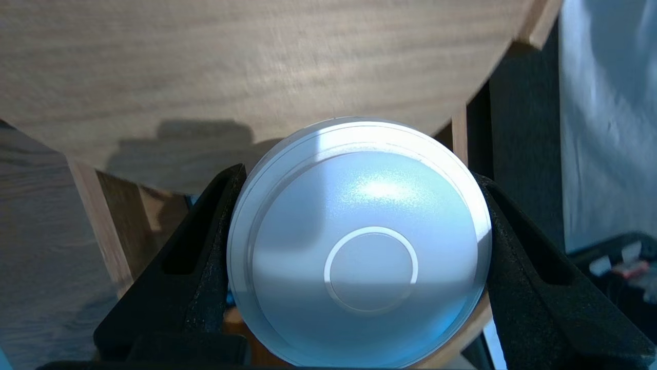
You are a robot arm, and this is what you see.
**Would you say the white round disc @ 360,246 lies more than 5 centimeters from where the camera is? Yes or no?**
yes

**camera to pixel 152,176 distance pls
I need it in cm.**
Approximately 18.2 centimeters.

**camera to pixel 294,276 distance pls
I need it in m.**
About 0.087 meters from the camera.

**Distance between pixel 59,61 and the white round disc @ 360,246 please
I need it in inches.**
About 6.9 inches.

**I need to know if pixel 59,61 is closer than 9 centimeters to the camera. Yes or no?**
no

